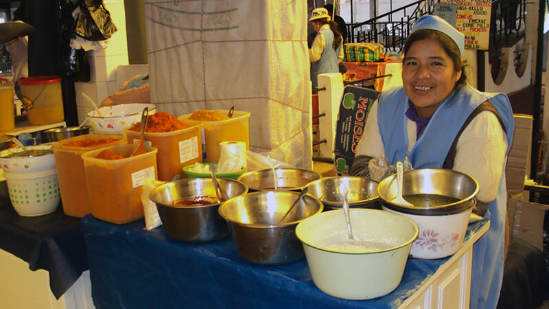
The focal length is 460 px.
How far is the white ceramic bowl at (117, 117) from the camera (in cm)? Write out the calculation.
Opposite edges: (87, 119), (156, 110)
True size ≈ 36.9 cm
Size in pixels = √((156 - 87)² + (119 - 110)²) = 70 px
Distance from the camera = focal length · true size / size in pixels = 460 · 36.9 / 70 = 242.5 cm
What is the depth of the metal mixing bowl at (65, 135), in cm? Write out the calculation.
Opposite edges: (41, 137), (89, 129)
True size ≈ 28.5 cm
Size in pixels = √((89 - 41)² + (137 - 129)²) = 49 px
Distance from the camera = focal length · true size / size in pixels = 460 · 28.5 / 49 = 267.6 cm
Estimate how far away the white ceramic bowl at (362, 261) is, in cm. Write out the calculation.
Opposite edges: (294, 232), (419, 232)
True size ≈ 33.2 cm
Size in pixels = 419 - 294 = 125 px
Distance from the camera = focal length · true size / size in pixels = 460 · 33.2 / 125 = 122.2 cm
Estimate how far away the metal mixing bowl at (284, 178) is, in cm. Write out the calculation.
Opposite edges: (239, 178), (321, 177)
True size ≈ 35.1 cm
Size in pixels = √((321 - 239)² + (178 - 177)²) = 82 px
Distance from the camera = focal length · true size / size in pixels = 460 · 35.1 / 82 = 196.9 cm
